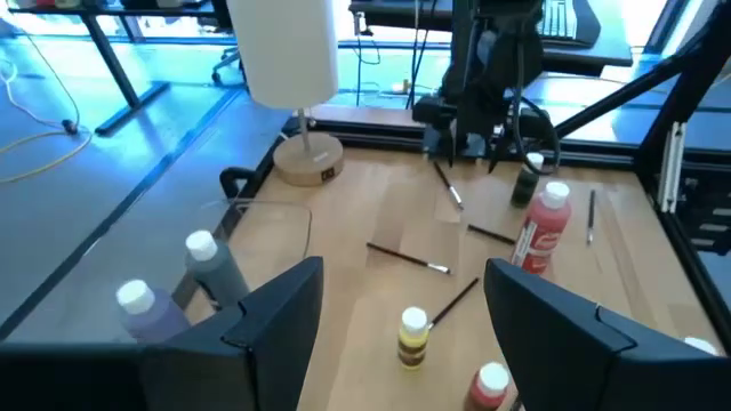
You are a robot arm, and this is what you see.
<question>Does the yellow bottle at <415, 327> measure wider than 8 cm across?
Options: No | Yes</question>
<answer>No</answer>
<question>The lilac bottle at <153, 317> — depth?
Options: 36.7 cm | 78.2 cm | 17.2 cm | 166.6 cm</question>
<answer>36.7 cm</answer>
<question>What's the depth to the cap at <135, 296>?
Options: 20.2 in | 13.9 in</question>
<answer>13.9 in</answer>
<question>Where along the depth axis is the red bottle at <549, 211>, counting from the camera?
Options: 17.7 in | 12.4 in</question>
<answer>17.7 in</answer>
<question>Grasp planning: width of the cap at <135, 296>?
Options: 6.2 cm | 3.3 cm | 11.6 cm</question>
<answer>3.3 cm</answer>
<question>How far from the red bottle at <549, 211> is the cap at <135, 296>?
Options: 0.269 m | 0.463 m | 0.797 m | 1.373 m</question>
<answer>0.463 m</answer>
